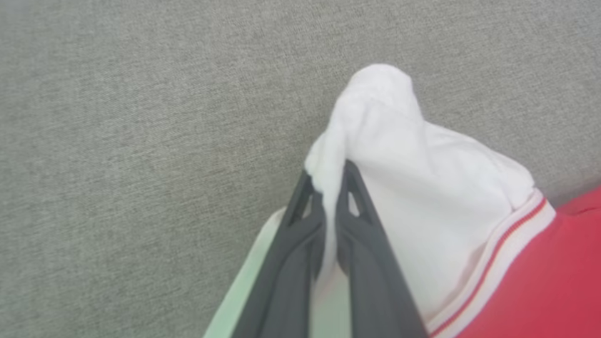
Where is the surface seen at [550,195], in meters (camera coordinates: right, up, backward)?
(0.141, -0.015, -0.180)

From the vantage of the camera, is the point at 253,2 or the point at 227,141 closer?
the point at 227,141

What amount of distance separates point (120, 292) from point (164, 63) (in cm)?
11.6

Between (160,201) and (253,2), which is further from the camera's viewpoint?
(253,2)

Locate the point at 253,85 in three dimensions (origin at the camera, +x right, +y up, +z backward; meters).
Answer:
(-0.026, 0.046, -0.193)

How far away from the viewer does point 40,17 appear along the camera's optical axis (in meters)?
0.207

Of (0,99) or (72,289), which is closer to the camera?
(72,289)

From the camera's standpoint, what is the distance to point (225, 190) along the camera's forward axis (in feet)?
0.582

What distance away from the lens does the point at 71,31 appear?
204 millimetres

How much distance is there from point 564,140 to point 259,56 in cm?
18.8

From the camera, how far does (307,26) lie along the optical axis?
20.5cm

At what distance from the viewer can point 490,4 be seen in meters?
0.215

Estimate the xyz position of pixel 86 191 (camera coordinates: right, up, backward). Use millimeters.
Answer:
(-100, -10, -177)

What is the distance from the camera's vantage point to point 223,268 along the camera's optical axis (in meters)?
0.169

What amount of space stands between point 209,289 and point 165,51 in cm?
12.9

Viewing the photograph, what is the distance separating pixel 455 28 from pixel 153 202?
20.0cm

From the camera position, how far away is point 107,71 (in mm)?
195

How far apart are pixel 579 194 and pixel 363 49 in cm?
15.2

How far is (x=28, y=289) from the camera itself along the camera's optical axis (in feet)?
0.544

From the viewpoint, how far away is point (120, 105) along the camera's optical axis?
7.45 inches

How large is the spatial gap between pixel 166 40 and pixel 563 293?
258 mm
